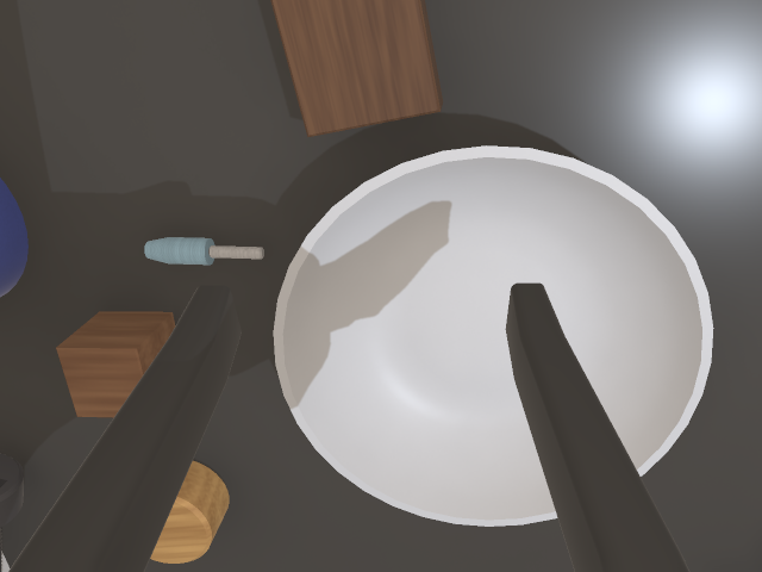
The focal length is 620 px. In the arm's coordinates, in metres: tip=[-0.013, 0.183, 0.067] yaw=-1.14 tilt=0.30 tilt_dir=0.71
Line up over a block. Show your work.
Block: at (358, 61)
Where the gripper would land: (395, 237)
Error right in the picture ≈ -0.008 m
Error up in the picture ≈ 0.053 m
Picture right, in the arm's axes = (cos(yaw), sin(yaw)) = (cos(-1.14), sin(-1.14)) = (0.418, -0.909)
Picture up, in the arm's axes = (-sin(yaw), cos(yaw)) = (0.909, 0.418)
Move = error right × picture right + error up × picture up = -0.008 × (0.418, -0.909) + 0.053 × (0.909, 0.418) = (0.045, 0.029) m
New position = tip + move = (-0.013, 0.183) + (0.045, 0.029) = (0.032, 0.212) m
Distance to move = √(0.045² + 0.029²) = 0.054 m
Lined up before moving (within 0.02 m)? 0.054 ≥ 0.02, so no
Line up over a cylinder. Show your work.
Cylinder: at (193, 517)
Where the gripper would land: (395, 237)
Error right in the picture ≈ -0.077 m
Error up in the picture ≈ -0.109 m
Picture right, in the arm's axes = (cos(yaw), sin(yaw)) = (cos(-1.14), sin(-1.14)) = (0.418, -0.909)
Picture up, in the arm's axes = (-sin(yaw), cos(yaw)) = (0.909, 0.418)
Move = error right × picture right + error up × picture up = -0.077 × (0.418, -0.909) + (-0.109) × (0.909, 0.418) = (-0.131, 0.024) m
New position = tip + move = (-0.013, 0.183) + (-0.131, 0.024) = (-0.144, 0.207) m
Distance to move = √((-0.131)² + 0.024²) = 0.133 m
Lined up before moving (within 0.02 m)? 0.133 ≥ 0.02, so no
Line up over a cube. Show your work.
Cube: at (111, 358)
Where the gripper would land: (395, 237)
Error right in the picture ≈ -0.091 m
Error up in the picture ≈ -0.037 m
Picture right, in the arm's axes = (cos(yaw), sin(yaw)) = (cos(-1.14), sin(-1.14)) = (0.418, -0.909)
Picture up, in the arm's axes = (-sin(yaw), cos(yaw)) = (0.909, 0.418)
Move = error right × picture right + error up × picture up = -0.091 × (0.418, -0.909) + (-0.037) × (0.909, 0.418) = (-0.072, 0.067) m
New position = tip + move = (-0.013, 0.183) + (-0.072, 0.067) = (-0.085, 0.250) m
Distance to move = √((-0.072)² + 0.067²) = 0.098 m
Lined up before moving (within 0.02 m)? 0.098 ≥ 0.02, so no
